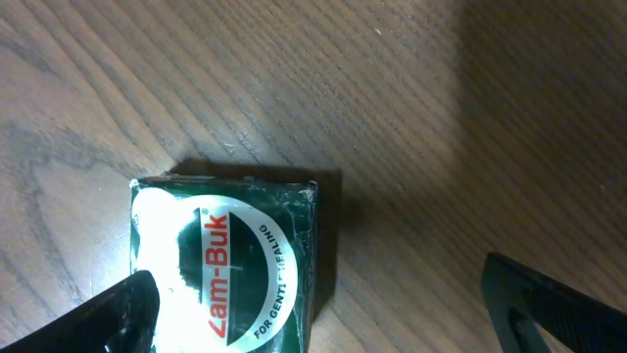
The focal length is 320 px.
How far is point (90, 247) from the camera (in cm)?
13.5
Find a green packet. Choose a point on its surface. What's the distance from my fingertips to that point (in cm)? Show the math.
Where the fingertips would meet: pixel (309, 292), depth ≈ 9.5 cm
Green packet: pixel (225, 231), depth ≈ 10.3 cm
Forward = object depth - fingertip depth = 10.3 - 9.5 = 0.8 cm
Right of the fingertips ≈ -2.7 cm
Down from the fingertips ≈ -1.6 cm
Straight-line distance = √(forward² + right² + down²) = √(0.8² + (-2.7)² + (-1.6)²) = 3.2 cm
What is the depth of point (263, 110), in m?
0.125
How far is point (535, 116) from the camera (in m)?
0.118
